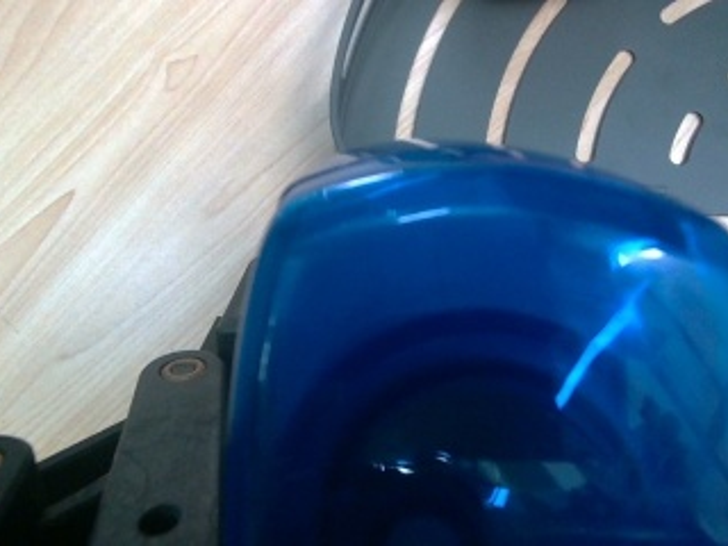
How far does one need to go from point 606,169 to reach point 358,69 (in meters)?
0.119

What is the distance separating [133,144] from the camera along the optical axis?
22.2cm

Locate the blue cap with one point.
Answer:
(501, 351)

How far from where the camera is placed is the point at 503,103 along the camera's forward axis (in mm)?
225

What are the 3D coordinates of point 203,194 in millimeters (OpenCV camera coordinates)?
(-73, -35, 220)

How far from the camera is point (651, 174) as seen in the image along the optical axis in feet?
0.730

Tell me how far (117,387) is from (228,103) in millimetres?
137

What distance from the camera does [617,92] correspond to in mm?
226

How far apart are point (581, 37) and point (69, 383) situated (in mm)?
278

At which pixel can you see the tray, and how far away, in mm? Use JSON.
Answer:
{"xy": [588, 103], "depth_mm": 225}

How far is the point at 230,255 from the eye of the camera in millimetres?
218

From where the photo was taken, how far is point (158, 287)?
216mm

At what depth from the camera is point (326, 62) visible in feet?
0.744

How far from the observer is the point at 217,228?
0.219 metres

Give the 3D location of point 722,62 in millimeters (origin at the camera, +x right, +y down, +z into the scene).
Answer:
(160, -94, 227)
